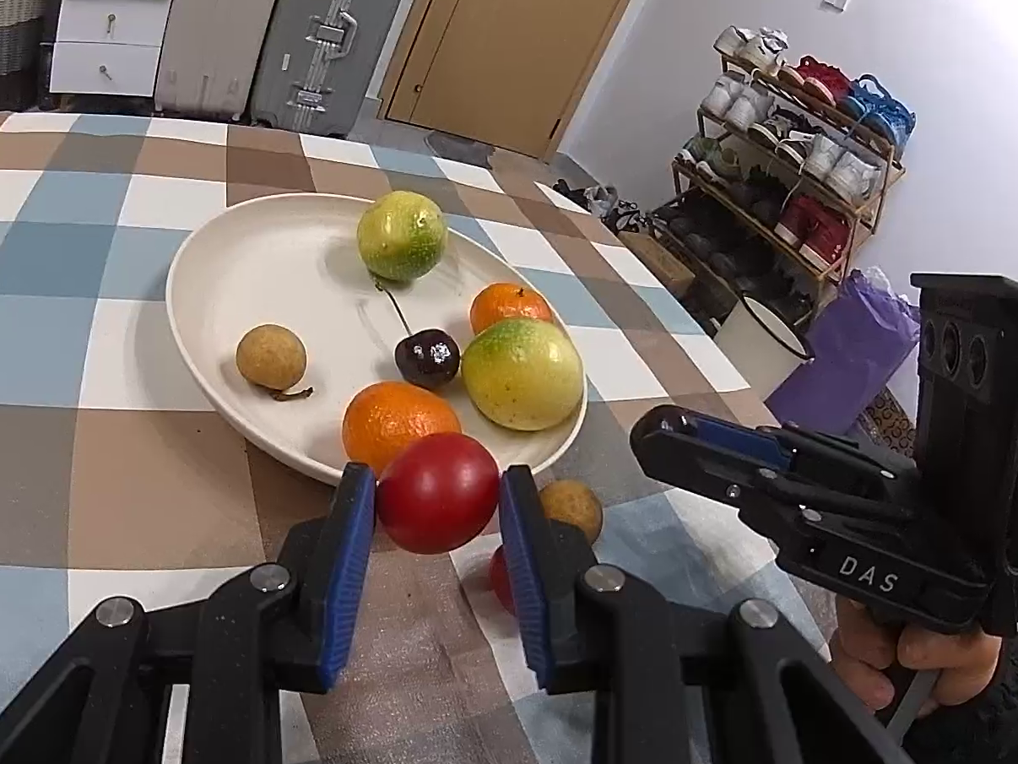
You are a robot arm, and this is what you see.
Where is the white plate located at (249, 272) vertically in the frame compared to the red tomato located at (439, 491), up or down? up
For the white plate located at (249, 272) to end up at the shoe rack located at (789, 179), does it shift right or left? right
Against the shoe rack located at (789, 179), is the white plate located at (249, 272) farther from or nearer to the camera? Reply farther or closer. closer
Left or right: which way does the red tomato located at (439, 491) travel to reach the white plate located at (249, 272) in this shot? left
